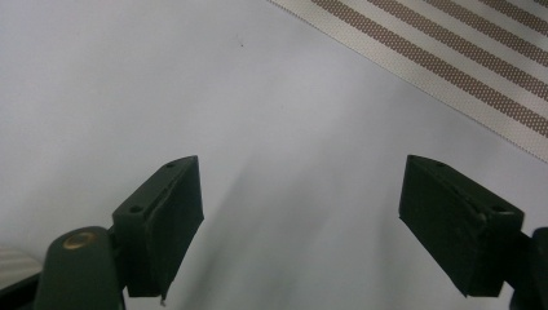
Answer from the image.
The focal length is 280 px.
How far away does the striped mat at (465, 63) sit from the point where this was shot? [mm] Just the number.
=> 165
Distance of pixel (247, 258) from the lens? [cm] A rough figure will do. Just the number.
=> 13
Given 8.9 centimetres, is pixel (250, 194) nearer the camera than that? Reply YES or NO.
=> NO
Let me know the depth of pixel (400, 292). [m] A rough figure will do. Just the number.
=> 0.13
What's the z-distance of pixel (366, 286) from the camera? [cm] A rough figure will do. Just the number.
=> 13
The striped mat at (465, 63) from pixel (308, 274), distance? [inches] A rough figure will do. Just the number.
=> 6
